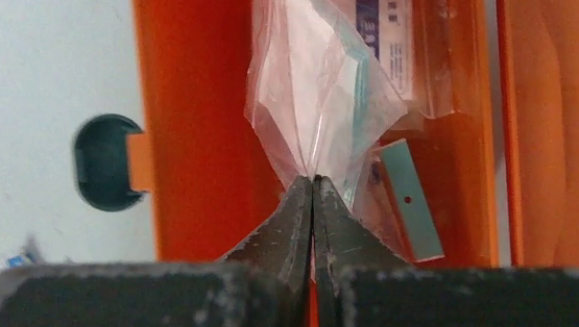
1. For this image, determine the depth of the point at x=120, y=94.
35.7 cm.
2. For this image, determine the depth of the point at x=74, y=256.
38.6 cm.
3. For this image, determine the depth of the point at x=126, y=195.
23.0 cm.
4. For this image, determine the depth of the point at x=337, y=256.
8.1 cm.
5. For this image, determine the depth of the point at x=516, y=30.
18.0 cm.
